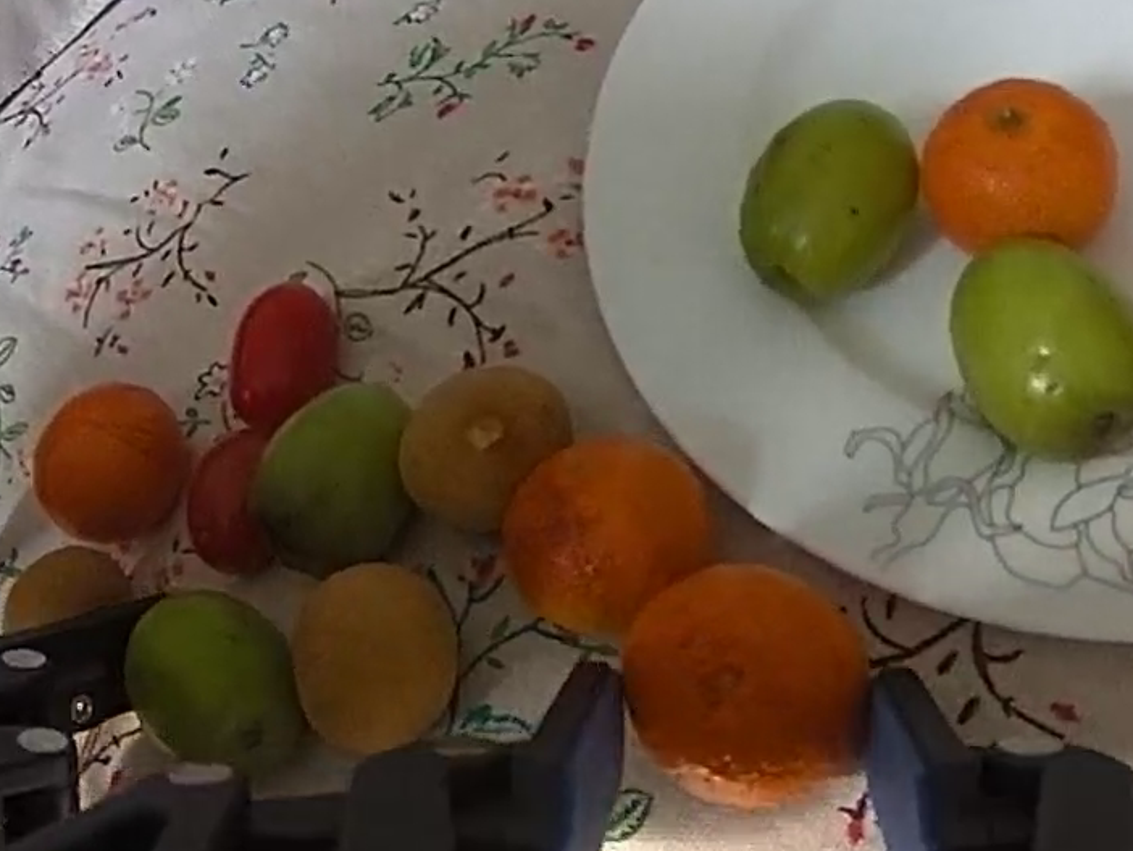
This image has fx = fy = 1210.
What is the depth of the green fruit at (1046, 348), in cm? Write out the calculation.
Actual size ≈ 2.7 cm
Edge pixels: (981, 414), (1112, 283)
Apparent size = sqrt((1112 - 981)^2 + (414 - 283)^2) = 185 px
Depth = focal length * actual size / apparent size = 1210 * 2.7 / 185 = 17.7 cm
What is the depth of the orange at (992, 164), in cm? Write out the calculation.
Actual size ≈ 3.1 cm
Edge pixels: (920, 168), (1117, 159)
Apparent size = sqrt((1117 - 920)^2 + (168 - 159)^2) = 197 px
Depth = focal length * actual size / apparent size = 1210 * 3.1 / 197 = 19.0 cm
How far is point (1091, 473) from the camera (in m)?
0.171
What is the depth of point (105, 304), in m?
0.260
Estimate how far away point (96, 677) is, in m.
0.170
